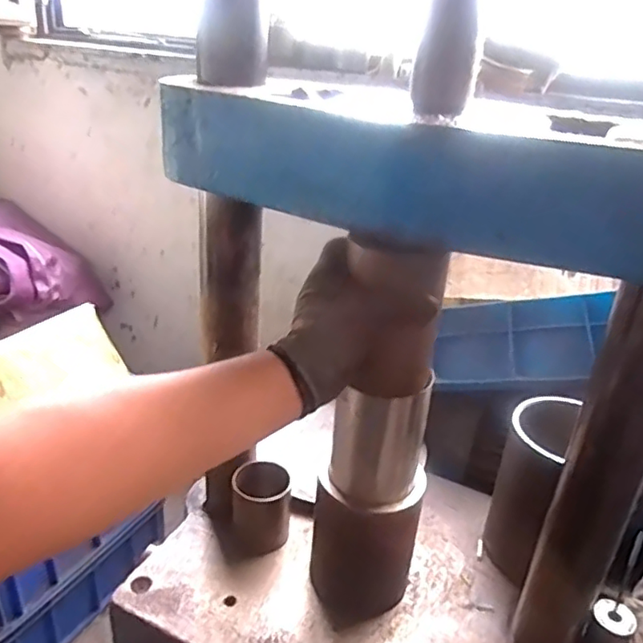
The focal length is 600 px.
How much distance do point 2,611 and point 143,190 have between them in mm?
886

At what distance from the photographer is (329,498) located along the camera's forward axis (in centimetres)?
64.5

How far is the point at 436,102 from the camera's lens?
46.1cm

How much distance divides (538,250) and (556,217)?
2.4 cm

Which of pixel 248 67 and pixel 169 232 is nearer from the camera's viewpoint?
pixel 248 67

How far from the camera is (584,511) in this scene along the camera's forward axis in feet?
1.760

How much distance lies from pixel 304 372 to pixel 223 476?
36.0 centimetres

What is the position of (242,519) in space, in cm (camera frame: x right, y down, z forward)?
(-9.2, 23.0, 69.2)

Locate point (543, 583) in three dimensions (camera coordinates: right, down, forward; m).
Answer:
(0.218, 0.257, 0.585)

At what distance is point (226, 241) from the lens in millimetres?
606

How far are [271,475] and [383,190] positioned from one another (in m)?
0.405

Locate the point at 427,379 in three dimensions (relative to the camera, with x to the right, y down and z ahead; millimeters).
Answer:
(99, 54, 552)

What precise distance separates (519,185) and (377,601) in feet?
1.524

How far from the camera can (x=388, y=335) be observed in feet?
1.528

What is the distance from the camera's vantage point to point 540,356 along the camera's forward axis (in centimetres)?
81.1

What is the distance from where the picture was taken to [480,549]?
0.737 m

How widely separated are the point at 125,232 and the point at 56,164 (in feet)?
0.774

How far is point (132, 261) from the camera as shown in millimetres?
1473

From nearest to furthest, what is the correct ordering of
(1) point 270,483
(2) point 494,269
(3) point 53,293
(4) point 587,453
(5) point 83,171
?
1. (4) point 587,453
2. (1) point 270,483
3. (2) point 494,269
4. (3) point 53,293
5. (5) point 83,171

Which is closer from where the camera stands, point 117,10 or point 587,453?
point 587,453

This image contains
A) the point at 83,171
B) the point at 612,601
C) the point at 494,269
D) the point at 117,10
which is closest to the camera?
the point at 612,601

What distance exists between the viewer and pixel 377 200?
17.27 inches

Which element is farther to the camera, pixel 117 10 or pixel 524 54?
pixel 117 10
